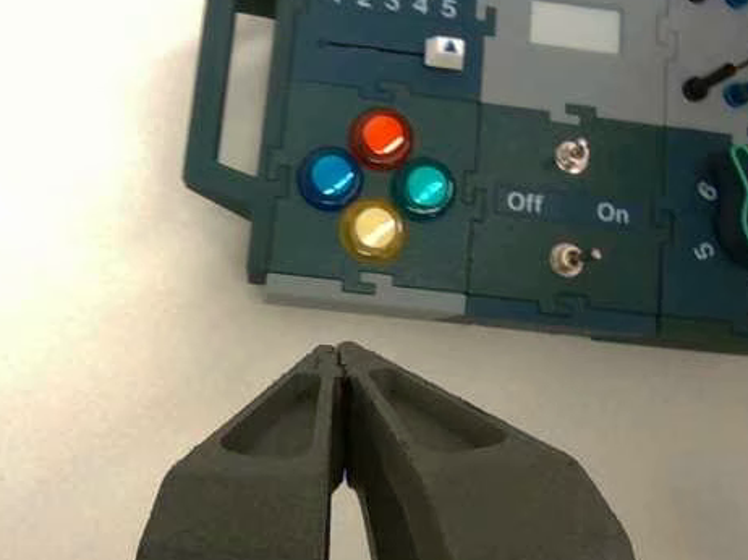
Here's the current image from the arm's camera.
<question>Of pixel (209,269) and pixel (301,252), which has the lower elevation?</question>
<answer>Pixel (209,269).</answer>
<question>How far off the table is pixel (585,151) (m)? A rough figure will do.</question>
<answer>About 0.09 meters.</answer>
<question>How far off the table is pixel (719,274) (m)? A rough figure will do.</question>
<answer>About 0.09 meters.</answer>
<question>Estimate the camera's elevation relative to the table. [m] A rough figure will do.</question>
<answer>About 0.43 meters.</answer>
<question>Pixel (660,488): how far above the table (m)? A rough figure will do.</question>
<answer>About 0.00 meters.</answer>
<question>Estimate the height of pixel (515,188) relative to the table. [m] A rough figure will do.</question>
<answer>About 0.09 meters.</answer>
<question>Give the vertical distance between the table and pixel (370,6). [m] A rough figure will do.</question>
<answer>About 0.09 meters.</answer>
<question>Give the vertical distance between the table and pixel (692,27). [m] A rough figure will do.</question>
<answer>About 0.09 meters.</answer>
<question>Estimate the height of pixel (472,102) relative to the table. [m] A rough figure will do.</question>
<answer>About 0.09 meters.</answer>
